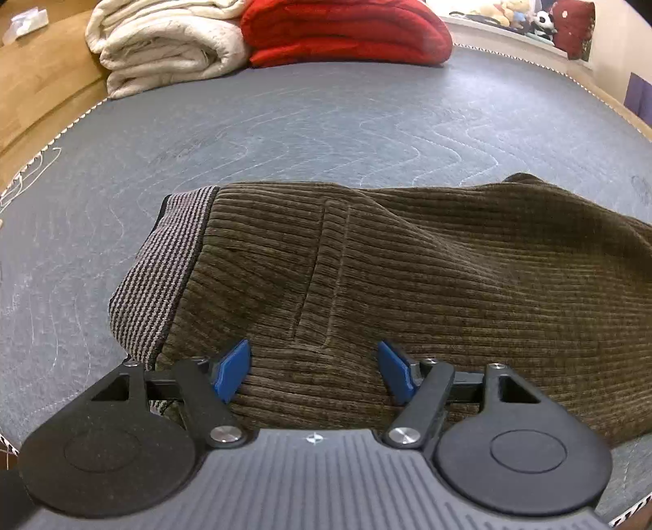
What's the z-distance of point (232, 62) from the camera in millimetres? Leave out the unit.
Answer:
656
What's the z-distance of the cream blanket at pixel (162, 44) from the camera in millimetres? Leave out the unit.
Answer:
597
What's the z-distance of the grey-blue mattress at pixel (285, 130) from the camera in millimetres? Leave out the unit.
Answer:
414
What's the z-distance of point (75, 180) from the camera in millimetres? Leave out the unit.
Answer:
421
